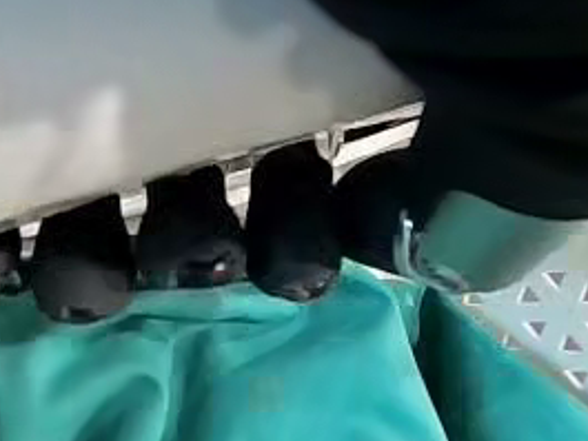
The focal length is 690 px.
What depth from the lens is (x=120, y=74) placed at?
6.7 centimetres

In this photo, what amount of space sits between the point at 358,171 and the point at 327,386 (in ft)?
0.24

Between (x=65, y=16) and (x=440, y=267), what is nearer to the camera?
(x=65, y=16)

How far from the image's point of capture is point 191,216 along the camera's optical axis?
9.2 cm

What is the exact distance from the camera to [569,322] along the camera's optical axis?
0.716ft

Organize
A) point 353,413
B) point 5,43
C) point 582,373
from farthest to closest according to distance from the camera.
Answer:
point 582,373 > point 353,413 > point 5,43

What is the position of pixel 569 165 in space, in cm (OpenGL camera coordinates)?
(2.8, 0.6, -7.9)

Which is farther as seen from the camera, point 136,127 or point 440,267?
point 440,267

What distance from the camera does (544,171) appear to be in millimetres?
81

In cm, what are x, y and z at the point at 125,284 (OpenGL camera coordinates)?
(-2.4, -0.9, -9.4)

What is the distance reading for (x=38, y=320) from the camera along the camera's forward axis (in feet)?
0.42

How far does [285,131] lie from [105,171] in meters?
0.02

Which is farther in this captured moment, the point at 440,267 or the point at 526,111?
the point at 440,267

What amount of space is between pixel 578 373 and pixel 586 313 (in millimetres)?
17

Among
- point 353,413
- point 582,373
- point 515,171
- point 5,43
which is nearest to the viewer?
point 5,43

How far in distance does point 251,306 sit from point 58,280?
73 mm

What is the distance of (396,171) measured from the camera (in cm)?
9.9

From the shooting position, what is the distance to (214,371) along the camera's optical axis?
0.15 meters

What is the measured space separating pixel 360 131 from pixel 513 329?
13.6 centimetres

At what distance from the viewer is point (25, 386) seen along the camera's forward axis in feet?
0.42

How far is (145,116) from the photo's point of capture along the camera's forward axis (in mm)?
72

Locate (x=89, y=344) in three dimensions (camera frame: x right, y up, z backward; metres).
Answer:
(-0.041, -0.025, -0.135)

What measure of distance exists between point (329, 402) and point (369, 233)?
0.231 ft
